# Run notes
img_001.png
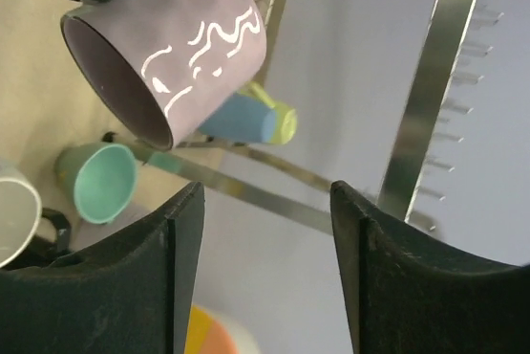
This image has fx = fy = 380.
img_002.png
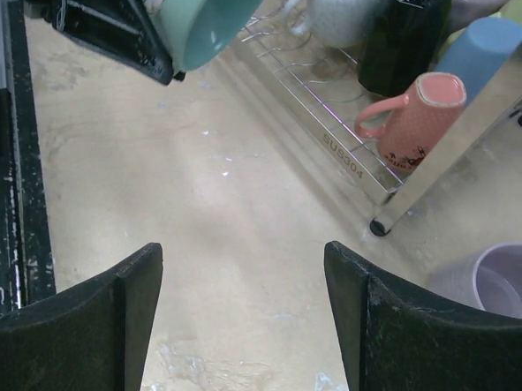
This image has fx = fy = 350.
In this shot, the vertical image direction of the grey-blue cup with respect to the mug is up.
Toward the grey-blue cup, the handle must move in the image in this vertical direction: up.
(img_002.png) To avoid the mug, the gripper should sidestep left.
